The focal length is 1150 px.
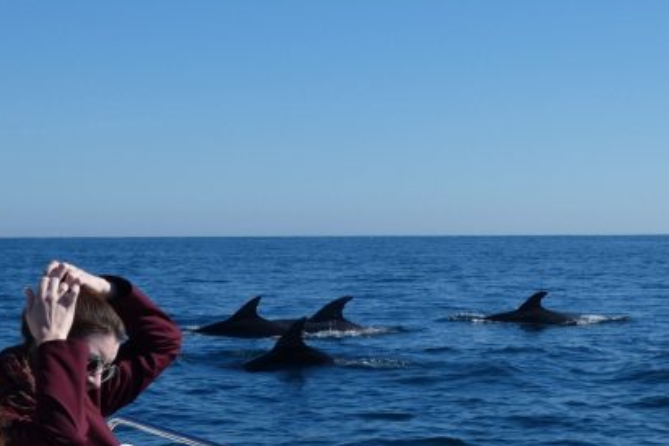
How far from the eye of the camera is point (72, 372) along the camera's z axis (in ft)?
9.82

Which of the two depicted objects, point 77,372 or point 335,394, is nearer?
point 77,372

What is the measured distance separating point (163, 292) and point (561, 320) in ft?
74.8

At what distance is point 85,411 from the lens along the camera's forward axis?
317 centimetres

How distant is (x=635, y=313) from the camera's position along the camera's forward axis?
3546 cm

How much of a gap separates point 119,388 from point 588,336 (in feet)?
80.4

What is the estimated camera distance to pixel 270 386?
18.6 m

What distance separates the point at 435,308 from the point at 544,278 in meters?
30.5

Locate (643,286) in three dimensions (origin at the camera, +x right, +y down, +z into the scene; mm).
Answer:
(14866, 3046, 55127)

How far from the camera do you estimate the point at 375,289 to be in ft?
173

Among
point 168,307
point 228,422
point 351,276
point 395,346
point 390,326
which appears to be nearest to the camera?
point 228,422

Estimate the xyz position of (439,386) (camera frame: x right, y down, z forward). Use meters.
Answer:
(1.70, 2.67, 18.67)

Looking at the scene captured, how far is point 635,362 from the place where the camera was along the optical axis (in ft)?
71.4

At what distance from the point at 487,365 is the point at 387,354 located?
2682 millimetres

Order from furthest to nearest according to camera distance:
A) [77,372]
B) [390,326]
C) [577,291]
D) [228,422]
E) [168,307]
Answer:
[577,291] → [168,307] → [390,326] → [228,422] → [77,372]

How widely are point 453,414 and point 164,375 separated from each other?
6262mm

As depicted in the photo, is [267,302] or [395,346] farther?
[267,302]

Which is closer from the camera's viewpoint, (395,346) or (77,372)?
(77,372)

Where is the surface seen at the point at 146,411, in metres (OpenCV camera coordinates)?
(-2.67, 2.68, 16.35)

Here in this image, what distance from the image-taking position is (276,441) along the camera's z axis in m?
13.7

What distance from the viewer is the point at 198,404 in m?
16.8

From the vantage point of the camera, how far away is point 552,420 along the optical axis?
1523cm

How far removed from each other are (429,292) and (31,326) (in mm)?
46977
